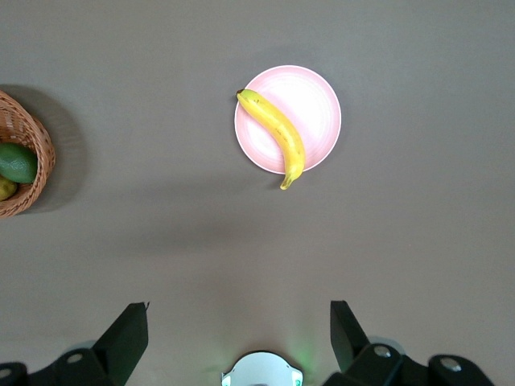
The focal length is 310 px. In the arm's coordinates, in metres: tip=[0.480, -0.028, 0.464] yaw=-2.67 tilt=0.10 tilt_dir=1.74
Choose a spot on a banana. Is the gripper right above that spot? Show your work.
Banana: pixel (261, 110)
Where the gripper would land: (258, 174)
Offset right in the picture ~ 0.009 m
Offset up in the picture ~ 0.121 m
Picture right, in the arm's axes = (cos(yaw), sin(yaw)) = (cos(-2.67), sin(-2.67)) = (-0.891, -0.454)
Picture up, in the arm's axes = (-sin(yaw), cos(yaw)) = (0.454, -0.891)
Move = offset right * picture right + offset up * picture up = 0.009 * (-0.891, -0.454) + 0.121 * (0.454, -0.891) = (0.047, -0.112) m
Goal = tip + move = (0.480, -0.028) + (0.047, -0.112) = (0.527, -0.140) m
Distance to move = sqrt(0.047**2 + (-0.112)**2) = 0.121 m
Lined up (within 0.02 m)? 0.121 >= 0.02, so no
